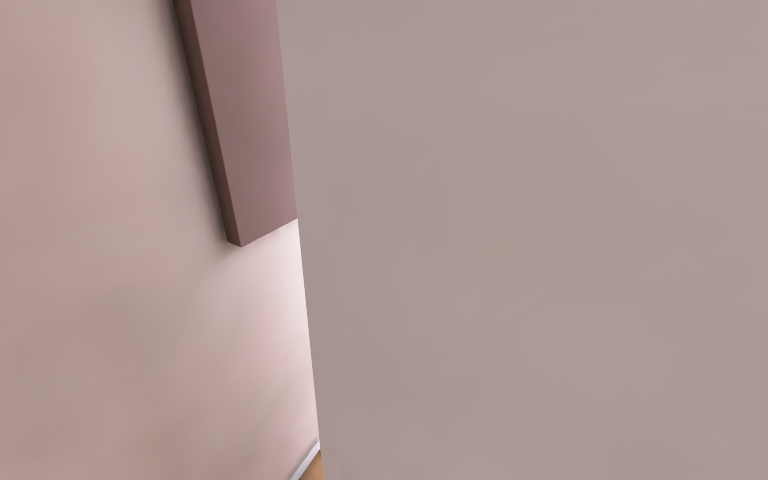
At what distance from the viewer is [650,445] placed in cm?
15.1

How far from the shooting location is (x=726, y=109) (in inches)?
3.71

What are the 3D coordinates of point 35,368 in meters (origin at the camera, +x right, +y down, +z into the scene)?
(-0.461, 0.170, 0.422)

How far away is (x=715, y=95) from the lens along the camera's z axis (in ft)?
0.309

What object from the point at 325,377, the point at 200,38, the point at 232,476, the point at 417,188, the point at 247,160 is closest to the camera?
the point at 417,188

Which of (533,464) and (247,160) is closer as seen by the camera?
(533,464)

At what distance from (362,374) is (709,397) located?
0.191 meters

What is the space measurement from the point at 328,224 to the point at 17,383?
0.525 meters

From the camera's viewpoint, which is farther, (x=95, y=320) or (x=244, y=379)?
(x=244, y=379)

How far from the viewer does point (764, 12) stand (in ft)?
0.274

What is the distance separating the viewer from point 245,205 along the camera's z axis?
0.600 m

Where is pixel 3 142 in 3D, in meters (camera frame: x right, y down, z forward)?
(-0.411, -0.105, 0.345)

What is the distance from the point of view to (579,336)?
5.74 inches

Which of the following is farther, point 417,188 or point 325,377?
point 325,377

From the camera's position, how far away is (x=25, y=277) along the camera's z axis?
0.389 metres

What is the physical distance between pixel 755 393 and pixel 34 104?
61.8cm

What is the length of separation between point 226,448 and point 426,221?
0.935 metres

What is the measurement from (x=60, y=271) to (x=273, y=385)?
625 mm

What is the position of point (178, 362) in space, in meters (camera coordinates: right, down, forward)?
(-0.394, 0.235, 0.612)

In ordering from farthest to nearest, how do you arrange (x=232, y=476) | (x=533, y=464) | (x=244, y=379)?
(x=232, y=476)
(x=244, y=379)
(x=533, y=464)

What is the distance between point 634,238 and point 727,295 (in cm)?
3.5

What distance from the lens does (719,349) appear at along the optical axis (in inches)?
4.75

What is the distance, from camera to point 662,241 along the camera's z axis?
0.378ft
